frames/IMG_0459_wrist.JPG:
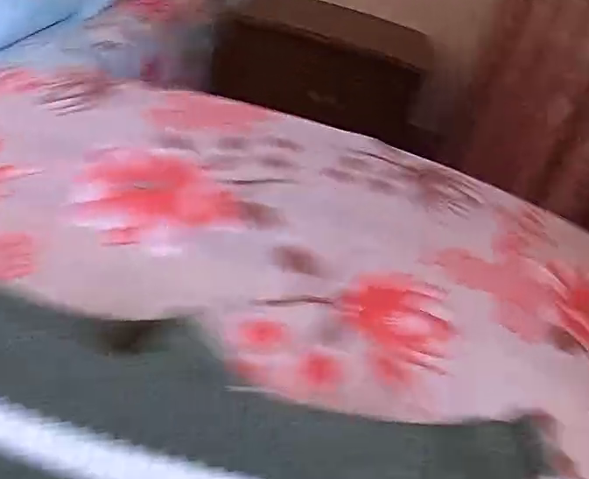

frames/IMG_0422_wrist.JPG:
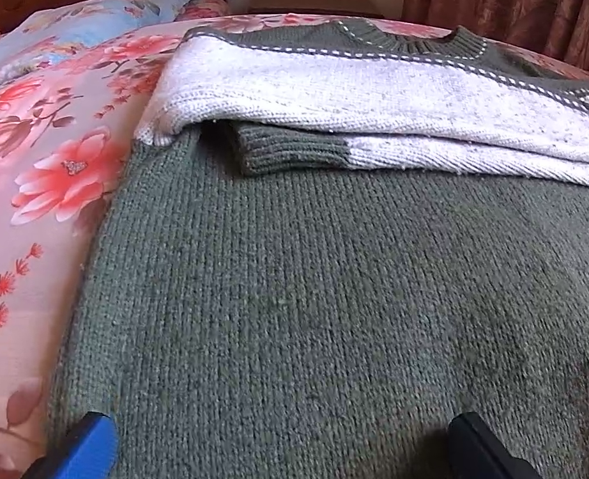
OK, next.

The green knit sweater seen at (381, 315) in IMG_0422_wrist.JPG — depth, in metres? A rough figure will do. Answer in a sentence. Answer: It's roughly 0.13 meters from the lens.
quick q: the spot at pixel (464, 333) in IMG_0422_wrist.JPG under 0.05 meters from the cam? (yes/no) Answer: no
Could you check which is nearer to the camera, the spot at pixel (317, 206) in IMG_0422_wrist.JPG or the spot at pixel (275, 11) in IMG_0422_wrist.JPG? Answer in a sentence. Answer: It's the spot at pixel (317, 206) in IMG_0422_wrist.JPG.
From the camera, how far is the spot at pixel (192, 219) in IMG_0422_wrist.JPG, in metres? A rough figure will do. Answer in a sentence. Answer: The camera is 0.15 meters from the spot at pixel (192, 219) in IMG_0422_wrist.JPG.
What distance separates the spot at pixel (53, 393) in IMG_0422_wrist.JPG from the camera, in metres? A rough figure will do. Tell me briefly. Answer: Depth: 0.10 meters.
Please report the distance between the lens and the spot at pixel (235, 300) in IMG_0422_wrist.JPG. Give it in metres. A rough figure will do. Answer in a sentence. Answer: I'd estimate 0.13 meters.
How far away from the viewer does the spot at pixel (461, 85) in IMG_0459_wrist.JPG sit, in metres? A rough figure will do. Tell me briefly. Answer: About 1.50 meters.
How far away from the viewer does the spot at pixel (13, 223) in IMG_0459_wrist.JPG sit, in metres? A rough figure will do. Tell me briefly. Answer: Approximately 0.20 meters.
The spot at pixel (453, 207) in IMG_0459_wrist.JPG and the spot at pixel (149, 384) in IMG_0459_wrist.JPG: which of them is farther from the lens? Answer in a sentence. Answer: The spot at pixel (453, 207) in IMG_0459_wrist.JPG is the farther one.
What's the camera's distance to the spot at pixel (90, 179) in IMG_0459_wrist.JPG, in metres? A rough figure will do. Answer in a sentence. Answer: It's 0.23 meters away.
